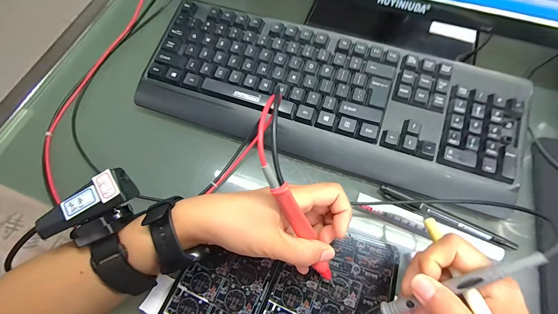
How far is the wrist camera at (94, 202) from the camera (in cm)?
23.2
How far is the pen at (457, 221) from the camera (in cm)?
29.9
